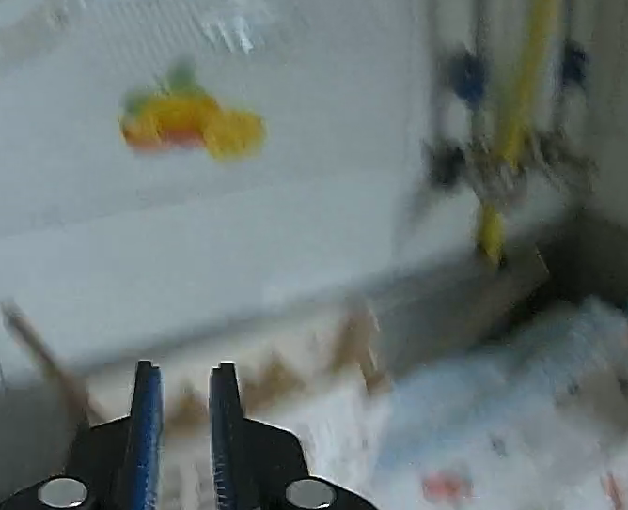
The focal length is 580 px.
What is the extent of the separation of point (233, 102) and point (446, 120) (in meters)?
0.21

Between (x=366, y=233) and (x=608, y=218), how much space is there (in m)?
0.37

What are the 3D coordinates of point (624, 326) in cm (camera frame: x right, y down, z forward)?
(32.3, 7.3, 53.0)

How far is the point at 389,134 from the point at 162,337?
0.761ft

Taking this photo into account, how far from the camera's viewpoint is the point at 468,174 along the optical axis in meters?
0.47

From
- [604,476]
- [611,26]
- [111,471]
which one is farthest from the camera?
[611,26]

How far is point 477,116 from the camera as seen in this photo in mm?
454

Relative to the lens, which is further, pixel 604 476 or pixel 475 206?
pixel 475 206

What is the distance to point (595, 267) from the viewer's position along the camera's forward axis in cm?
66.2

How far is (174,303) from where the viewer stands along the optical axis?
0.39m

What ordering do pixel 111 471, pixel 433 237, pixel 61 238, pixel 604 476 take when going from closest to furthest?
pixel 111 471 → pixel 61 238 → pixel 604 476 → pixel 433 237

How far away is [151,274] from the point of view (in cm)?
37.0

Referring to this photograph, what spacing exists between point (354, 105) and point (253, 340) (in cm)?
18.6

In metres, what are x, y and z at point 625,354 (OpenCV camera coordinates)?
(0.324, 0.101, 0.526)

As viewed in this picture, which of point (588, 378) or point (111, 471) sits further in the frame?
point (588, 378)

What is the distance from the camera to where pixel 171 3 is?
31.1 cm

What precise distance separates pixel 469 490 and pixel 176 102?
35.9cm

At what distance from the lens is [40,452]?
345 millimetres

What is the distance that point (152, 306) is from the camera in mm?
379

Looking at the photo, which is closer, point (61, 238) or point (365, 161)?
point (61, 238)

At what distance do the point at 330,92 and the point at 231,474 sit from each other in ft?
1.16

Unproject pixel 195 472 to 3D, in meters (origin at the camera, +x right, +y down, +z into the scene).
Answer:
(-0.058, 0.114, 0.282)

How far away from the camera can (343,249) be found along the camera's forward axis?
0.46 m
